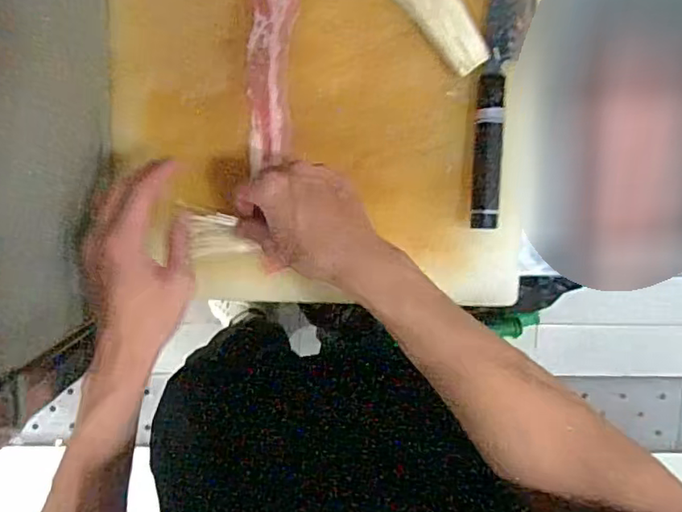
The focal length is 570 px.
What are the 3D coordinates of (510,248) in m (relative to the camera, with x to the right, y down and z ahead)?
(0.154, -0.005, 0.554)

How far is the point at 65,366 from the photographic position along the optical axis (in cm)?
40.9

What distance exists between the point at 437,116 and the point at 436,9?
0.303 ft

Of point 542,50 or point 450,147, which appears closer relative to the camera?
point 450,147

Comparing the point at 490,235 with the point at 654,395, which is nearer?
the point at 490,235

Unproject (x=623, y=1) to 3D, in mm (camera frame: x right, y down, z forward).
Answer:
(346, -316, 779)

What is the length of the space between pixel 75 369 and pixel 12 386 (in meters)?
0.093

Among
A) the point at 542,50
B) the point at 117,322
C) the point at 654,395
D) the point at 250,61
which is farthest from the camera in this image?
the point at 654,395

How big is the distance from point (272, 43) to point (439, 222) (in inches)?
8.99

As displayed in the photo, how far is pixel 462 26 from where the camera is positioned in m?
0.528

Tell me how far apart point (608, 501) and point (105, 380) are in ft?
1.106

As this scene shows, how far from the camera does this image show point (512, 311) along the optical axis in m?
0.895

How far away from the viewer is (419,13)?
1.750 feet

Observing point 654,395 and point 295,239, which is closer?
point 295,239

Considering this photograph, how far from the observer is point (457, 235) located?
557mm

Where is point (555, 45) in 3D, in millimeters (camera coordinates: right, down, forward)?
(293, -292, 858)

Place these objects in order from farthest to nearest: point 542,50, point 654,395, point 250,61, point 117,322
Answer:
point 654,395 > point 542,50 > point 250,61 > point 117,322

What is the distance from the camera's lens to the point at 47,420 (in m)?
0.530

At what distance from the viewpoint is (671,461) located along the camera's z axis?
5.978 ft

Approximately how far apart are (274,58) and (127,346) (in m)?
0.295

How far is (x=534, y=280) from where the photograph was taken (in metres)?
0.916

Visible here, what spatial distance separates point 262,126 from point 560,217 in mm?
496

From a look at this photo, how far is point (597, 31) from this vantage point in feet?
2.665
